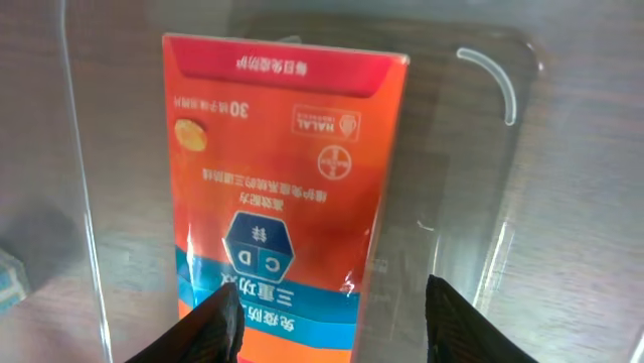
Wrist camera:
In its own frame, the gripper should go toward the orange box at x=283, y=109 by one centimetre to the left and five centimetres up.
Counting only the direction the gripper points, the orange box at x=283, y=109 is ahead of the jaw tips by two centimetres.
